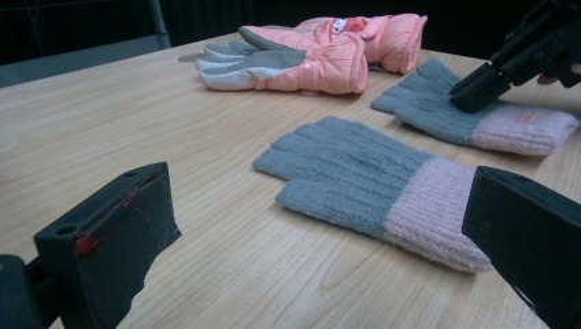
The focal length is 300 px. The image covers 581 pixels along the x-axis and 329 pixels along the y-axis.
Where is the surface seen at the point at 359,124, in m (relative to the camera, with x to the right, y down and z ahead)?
(0.058, -0.034, 0.250)

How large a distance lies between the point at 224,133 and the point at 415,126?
16.8cm

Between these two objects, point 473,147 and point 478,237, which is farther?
point 473,147

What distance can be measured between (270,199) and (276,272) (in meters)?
0.05

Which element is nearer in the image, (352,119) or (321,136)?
(321,136)

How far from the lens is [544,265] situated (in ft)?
0.21

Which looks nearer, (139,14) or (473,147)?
(473,147)

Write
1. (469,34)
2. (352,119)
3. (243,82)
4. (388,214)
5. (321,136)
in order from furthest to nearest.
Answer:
(469,34)
(243,82)
(352,119)
(321,136)
(388,214)

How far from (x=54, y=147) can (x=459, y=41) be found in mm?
635

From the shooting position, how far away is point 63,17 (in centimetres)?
127.1

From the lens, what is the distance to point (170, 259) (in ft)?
0.52

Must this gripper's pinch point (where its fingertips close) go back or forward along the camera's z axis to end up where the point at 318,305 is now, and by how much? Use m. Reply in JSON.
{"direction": "forward", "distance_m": 0.022}

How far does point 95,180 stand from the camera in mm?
215

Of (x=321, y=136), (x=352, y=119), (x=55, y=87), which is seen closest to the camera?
(x=321, y=136)

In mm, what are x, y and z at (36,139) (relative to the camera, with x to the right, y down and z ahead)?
(-230, -23, 266)

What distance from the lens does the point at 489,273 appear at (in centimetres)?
14.6

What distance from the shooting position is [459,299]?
0.446 ft

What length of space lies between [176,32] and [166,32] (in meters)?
0.06

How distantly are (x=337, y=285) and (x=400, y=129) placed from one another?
0.17 meters

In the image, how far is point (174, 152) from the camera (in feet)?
0.80

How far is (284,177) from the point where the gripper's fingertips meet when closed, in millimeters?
96

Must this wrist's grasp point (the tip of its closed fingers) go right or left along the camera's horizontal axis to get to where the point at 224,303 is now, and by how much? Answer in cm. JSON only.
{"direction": "left", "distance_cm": 4.0}

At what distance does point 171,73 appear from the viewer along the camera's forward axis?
0.41m

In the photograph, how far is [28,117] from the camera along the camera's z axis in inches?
12.05

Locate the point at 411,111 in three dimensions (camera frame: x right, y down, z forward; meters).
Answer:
(0.110, -0.048, 0.270)

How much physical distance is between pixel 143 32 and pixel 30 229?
166.0 cm

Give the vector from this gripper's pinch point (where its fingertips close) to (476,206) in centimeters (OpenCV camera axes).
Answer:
(4.4, 0.4, -2.8)
